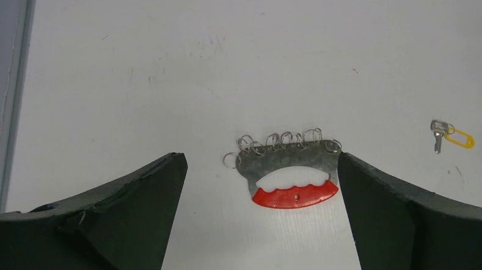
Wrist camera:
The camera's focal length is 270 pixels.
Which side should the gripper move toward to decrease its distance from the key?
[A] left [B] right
[B] right
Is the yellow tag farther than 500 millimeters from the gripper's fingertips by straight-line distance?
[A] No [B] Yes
[A] No
